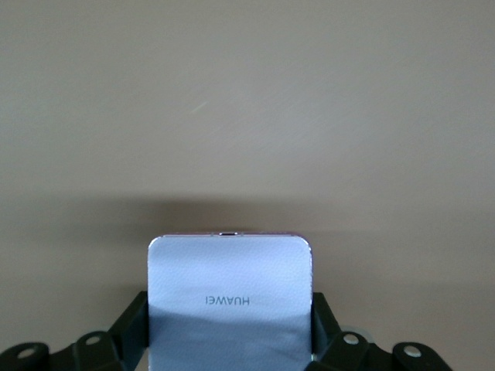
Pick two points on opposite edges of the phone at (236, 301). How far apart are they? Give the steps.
True size ≈ 7.1 cm
Endpoints: (148, 301), (311, 301)
Apparent size = 311 - 148 = 163 px
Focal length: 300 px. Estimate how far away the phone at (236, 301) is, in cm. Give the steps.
Depth = focal length × true size / apparent size = 300 × 7.1 / 163 = 13.1 cm
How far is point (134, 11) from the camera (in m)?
0.185
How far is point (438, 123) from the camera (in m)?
0.203
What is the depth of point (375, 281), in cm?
20.9
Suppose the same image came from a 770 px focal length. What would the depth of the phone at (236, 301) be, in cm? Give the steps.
Depth = focal length × true size / apparent size = 770 × 7.1 / 163 = 33.5 cm
